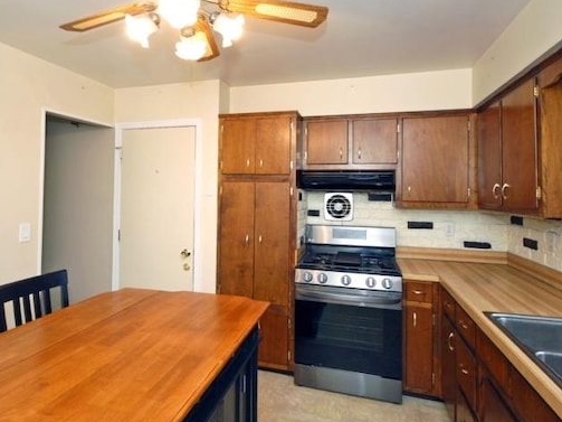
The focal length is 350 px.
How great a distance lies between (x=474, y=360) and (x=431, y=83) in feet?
7.34

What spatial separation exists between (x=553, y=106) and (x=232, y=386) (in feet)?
6.49

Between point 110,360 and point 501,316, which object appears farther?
point 501,316

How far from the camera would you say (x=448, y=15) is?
2.15 metres

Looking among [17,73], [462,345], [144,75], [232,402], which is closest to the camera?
[232,402]

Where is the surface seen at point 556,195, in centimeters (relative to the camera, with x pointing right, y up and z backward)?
(130, 7, -180)

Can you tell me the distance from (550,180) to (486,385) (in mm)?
1011

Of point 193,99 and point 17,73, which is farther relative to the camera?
point 193,99

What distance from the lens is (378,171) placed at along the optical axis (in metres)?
2.99

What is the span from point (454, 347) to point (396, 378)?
57cm

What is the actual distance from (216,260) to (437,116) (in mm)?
2170

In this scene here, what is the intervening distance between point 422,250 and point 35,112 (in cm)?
338

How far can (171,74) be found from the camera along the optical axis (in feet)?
9.86

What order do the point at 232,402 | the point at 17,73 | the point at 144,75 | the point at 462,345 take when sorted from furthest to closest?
the point at 144,75, the point at 17,73, the point at 462,345, the point at 232,402

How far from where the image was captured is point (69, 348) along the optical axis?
122 centimetres

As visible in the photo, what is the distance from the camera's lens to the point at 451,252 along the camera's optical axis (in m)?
3.14

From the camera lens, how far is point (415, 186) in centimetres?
295

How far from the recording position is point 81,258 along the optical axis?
11.2 feet

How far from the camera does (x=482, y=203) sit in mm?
2757

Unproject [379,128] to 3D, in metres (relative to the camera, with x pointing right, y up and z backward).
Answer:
(0.80, 0.68, -3.00)

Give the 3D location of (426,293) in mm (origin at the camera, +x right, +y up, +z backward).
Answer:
(1030, -593, -2623)

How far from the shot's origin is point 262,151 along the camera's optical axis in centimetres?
297

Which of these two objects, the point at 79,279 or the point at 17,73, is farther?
the point at 79,279
